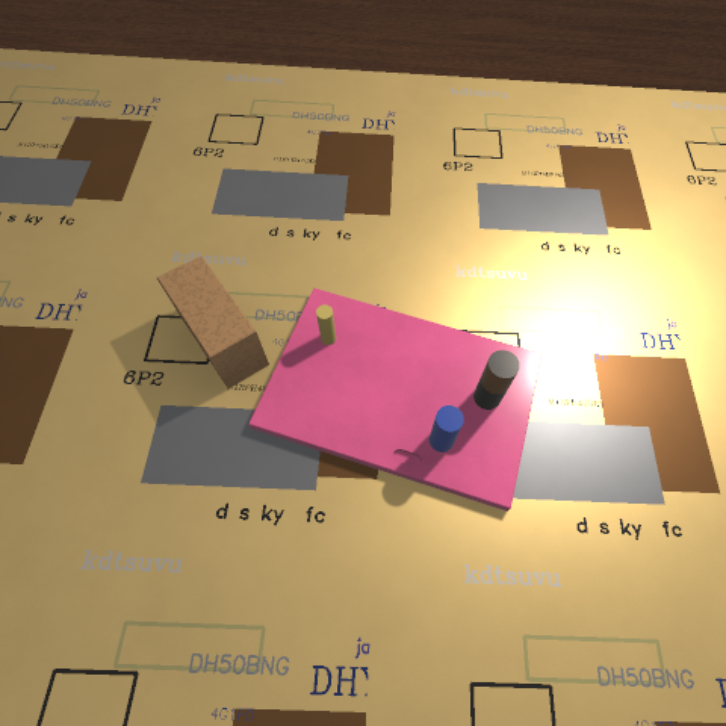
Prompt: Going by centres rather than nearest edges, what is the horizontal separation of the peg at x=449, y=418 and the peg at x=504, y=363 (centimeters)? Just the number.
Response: 4

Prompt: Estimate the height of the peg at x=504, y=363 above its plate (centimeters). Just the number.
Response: 5

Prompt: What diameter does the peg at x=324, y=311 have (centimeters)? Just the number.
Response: 1

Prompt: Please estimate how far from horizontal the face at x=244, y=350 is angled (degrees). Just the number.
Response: 90

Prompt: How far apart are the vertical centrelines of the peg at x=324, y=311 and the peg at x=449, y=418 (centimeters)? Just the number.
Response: 10

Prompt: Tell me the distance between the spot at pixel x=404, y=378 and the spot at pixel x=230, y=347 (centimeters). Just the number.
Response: 11

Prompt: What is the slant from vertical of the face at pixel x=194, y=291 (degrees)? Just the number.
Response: 90

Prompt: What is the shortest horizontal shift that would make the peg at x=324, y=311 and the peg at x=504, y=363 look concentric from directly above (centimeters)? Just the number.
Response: 11

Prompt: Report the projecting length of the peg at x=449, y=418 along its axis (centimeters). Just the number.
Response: 4

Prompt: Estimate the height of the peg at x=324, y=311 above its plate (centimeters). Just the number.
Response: 3

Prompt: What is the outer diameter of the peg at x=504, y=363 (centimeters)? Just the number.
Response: 2

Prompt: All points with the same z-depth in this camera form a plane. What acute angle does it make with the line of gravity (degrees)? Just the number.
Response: 63

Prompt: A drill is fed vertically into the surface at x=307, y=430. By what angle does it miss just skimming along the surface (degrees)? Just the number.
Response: 90

